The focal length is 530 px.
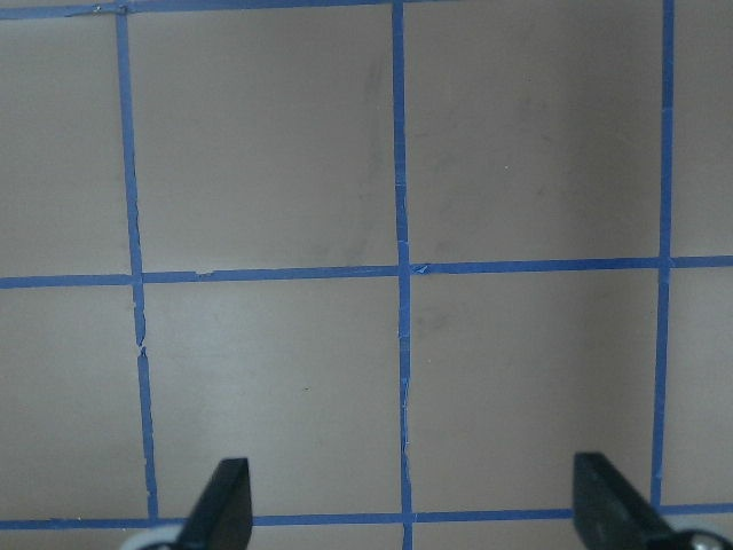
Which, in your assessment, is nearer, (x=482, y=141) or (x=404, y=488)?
(x=482, y=141)

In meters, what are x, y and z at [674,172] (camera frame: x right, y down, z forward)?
(0.272, -0.093, 0.471)

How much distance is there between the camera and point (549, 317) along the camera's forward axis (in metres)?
0.487

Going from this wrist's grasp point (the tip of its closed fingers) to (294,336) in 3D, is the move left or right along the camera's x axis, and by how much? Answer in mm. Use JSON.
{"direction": "left", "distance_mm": 79}

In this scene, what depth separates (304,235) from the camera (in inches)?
18.86

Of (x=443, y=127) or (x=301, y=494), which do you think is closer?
(x=443, y=127)

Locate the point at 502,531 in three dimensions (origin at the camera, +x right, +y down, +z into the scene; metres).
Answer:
(0.129, 0.244, 0.510)

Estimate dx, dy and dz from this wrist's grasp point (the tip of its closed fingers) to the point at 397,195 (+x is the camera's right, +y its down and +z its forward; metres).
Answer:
(0.015, -0.131, 0.314)

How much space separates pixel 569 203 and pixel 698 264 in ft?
0.429

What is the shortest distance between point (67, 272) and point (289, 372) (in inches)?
8.72

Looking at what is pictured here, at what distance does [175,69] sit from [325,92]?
13.2 centimetres

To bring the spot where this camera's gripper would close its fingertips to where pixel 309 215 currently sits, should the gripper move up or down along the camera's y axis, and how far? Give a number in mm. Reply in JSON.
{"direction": "up", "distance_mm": 112}

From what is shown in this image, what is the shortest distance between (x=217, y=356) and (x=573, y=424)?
13.31 inches

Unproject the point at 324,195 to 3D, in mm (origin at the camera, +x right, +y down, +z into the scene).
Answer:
(-39, -73, 475)

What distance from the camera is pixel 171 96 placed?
46.5cm

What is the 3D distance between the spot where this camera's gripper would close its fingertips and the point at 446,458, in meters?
0.366

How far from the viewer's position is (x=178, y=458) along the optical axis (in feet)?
1.646

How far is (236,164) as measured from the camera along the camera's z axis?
472 mm

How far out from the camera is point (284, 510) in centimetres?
50.8

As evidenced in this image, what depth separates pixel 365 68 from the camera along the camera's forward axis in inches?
18.21

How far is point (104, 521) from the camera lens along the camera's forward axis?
508 mm

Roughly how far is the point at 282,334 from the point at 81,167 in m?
0.232

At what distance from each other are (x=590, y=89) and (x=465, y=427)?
32.4 centimetres

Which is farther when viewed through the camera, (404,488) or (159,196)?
(404,488)

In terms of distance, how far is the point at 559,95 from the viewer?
465 millimetres
